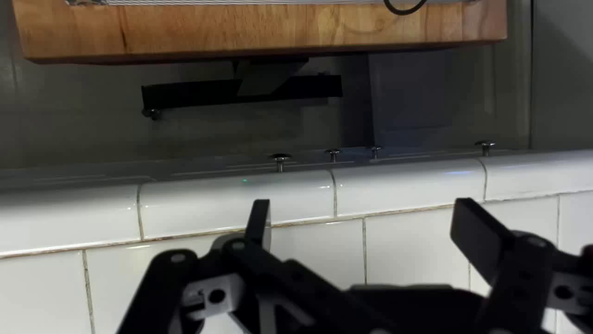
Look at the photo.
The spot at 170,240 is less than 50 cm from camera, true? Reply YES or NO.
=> YES
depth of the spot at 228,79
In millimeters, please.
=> 1077
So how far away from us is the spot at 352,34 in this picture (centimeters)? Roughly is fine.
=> 45
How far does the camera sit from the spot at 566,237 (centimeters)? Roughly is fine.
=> 36
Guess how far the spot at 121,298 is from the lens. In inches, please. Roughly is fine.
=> 10
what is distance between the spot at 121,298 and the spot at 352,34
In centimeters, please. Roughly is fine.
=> 39
